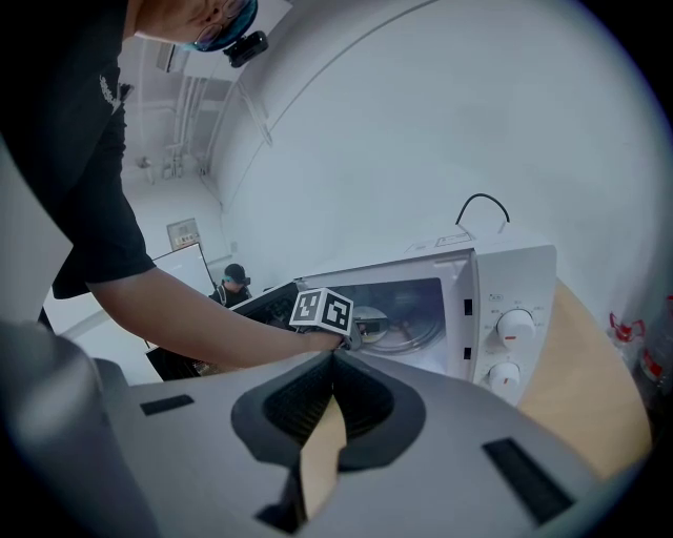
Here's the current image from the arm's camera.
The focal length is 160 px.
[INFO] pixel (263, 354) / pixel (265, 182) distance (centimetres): 140
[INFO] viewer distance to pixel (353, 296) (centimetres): 50
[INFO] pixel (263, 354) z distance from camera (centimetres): 19
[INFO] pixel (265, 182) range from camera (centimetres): 118
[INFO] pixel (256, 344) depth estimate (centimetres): 19
